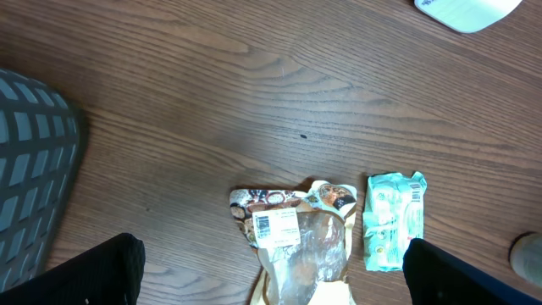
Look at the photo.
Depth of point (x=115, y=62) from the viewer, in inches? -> approx. 12.0 inches
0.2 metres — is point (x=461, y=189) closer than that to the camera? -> no
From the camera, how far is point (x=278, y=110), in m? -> approx. 0.328 metres
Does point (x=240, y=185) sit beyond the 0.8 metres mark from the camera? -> no
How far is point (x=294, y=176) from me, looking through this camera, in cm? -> approx. 34.0 centimetres
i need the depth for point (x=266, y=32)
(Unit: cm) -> approx. 31.6 centimetres
